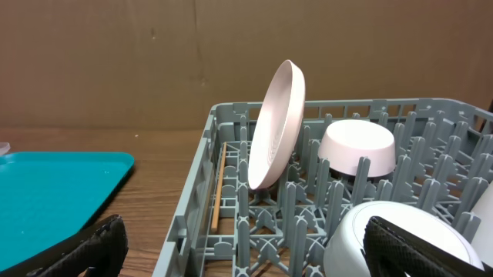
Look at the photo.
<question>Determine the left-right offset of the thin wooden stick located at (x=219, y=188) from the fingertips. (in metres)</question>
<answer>left by 0.038 metres</answer>
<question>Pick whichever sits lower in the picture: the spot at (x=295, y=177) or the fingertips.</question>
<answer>the fingertips</answer>
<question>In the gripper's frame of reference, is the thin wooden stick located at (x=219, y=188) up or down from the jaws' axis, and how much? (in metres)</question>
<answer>down by 0.154 metres</answer>
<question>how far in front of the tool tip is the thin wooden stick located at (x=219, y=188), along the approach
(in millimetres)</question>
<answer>236 millimetres</answer>
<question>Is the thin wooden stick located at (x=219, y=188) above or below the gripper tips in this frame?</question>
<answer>above</answer>
